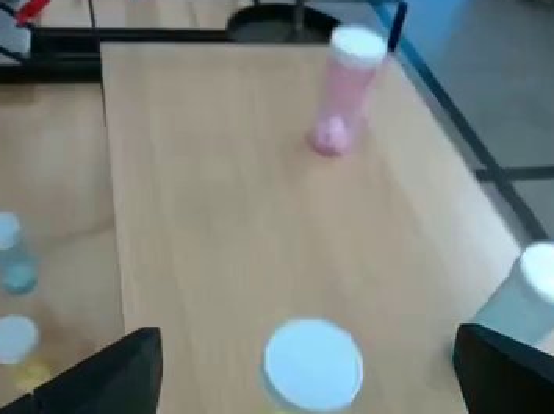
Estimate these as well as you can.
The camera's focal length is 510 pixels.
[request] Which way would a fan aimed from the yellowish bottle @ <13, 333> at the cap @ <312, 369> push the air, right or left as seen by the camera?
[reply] right
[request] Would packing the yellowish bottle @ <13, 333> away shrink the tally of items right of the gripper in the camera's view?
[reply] no
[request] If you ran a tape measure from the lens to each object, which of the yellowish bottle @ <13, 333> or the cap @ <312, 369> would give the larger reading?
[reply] the yellowish bottle
